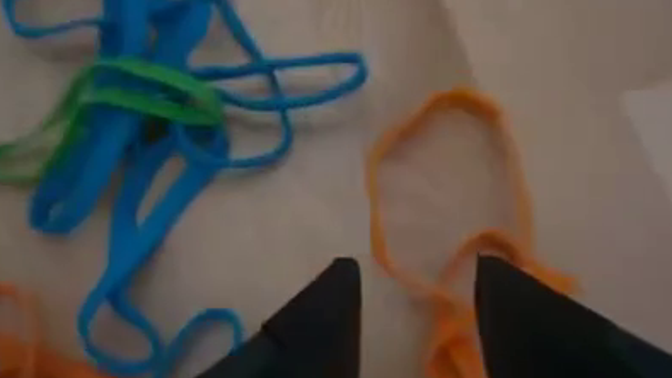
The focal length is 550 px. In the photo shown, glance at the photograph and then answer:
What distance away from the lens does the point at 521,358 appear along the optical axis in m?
0.081

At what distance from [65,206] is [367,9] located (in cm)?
10.9

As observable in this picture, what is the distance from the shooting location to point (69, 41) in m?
0.179

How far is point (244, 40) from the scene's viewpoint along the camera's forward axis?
0.576 ft

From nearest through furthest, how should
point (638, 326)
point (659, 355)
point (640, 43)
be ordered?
point (659, 355), point (638, 326), point (640, 43)

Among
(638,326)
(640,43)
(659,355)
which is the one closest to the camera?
(659,355)

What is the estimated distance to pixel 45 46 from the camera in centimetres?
17.9

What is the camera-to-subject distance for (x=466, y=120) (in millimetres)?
168

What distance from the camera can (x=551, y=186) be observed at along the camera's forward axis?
0.529 feet

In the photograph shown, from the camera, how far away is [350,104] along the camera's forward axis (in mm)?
171

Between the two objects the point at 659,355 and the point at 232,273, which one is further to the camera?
the point at 232,273

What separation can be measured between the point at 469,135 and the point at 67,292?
0.123m

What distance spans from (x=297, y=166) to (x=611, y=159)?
0.314ft

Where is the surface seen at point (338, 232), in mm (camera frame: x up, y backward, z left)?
(-12, -159, -1)

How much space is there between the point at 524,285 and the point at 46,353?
126 millimetres

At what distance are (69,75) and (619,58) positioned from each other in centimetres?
17.5

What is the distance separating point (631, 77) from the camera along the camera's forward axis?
0.563 ft

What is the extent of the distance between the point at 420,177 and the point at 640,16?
9.7cm

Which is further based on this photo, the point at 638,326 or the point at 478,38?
the point at 478,38

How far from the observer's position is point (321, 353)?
6.7 centimetres

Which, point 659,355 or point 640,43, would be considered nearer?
point 659,355

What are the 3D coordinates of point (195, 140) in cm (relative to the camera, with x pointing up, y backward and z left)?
(1.4, -16.4, 4.1)

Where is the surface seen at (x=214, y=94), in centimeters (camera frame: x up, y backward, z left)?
(2.7, -16.1, 3.5)
